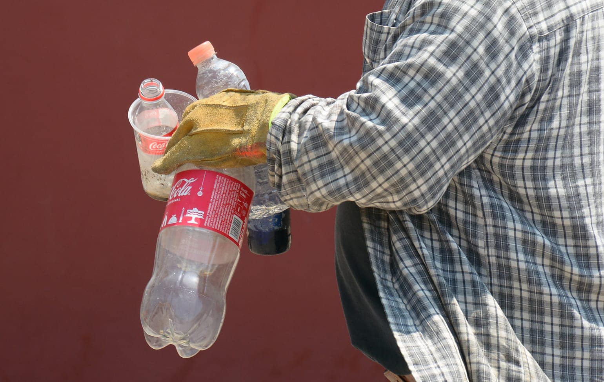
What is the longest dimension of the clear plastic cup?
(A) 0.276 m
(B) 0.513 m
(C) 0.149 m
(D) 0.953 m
(C)
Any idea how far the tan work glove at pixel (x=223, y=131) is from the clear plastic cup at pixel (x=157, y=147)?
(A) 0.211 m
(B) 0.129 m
(B)
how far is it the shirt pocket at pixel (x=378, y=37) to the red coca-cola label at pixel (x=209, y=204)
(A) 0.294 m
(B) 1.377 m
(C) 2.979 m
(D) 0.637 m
(A)
